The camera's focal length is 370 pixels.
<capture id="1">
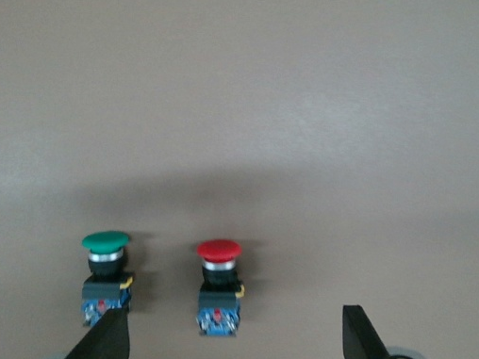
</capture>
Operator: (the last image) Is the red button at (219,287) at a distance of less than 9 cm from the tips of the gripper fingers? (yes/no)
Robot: No.
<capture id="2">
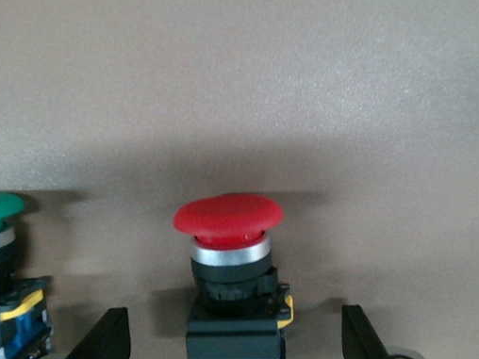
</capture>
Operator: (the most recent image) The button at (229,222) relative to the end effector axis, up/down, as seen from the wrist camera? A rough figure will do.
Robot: 5 cm up.
